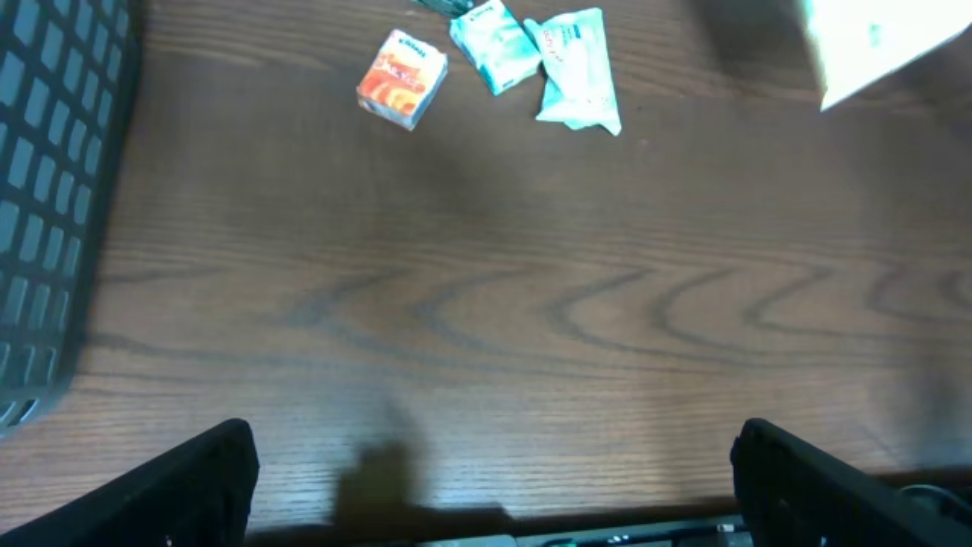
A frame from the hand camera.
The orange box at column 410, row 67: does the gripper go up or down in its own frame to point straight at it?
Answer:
up
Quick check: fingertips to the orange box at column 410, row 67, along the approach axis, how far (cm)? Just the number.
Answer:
38.5
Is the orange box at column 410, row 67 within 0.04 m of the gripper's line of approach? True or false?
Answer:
false
